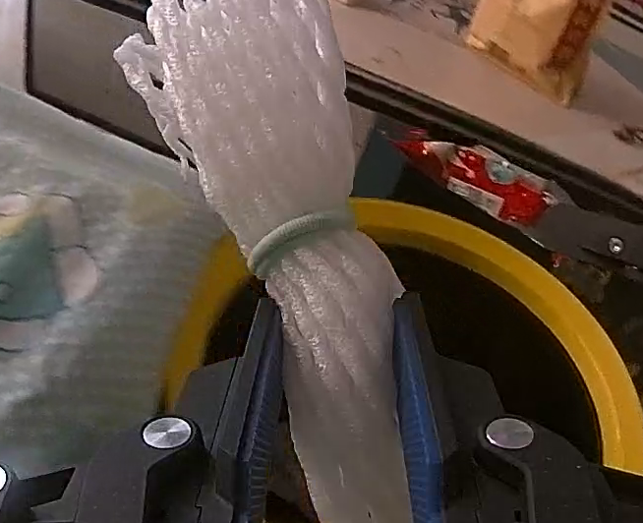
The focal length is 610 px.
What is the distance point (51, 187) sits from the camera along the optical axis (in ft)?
0.796

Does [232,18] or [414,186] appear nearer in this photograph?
[232,18]

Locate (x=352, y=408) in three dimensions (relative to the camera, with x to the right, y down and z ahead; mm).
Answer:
(6, 27, 109)

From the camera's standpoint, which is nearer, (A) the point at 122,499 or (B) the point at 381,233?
(A) the point at 122,499

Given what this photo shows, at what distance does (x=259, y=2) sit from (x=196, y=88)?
2.4 centimetres

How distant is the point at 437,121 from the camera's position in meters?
0.731

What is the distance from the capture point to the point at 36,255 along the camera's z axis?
0.703 feet

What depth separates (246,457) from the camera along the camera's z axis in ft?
0.254

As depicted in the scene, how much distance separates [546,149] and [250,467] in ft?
2.342

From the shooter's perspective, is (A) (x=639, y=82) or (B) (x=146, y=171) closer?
(B) (x=146, y=171)

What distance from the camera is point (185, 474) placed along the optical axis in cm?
7.6

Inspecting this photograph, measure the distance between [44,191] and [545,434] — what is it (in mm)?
224

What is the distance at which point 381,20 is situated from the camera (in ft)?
2.859

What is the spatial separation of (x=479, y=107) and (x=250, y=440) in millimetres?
723

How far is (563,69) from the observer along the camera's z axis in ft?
2.619

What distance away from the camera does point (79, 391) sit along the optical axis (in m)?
0.188

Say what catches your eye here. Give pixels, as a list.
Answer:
- white foam net sleeve [278, 182]

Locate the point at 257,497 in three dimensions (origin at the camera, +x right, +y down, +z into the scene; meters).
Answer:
(-0.009, 0.032, 0.078)
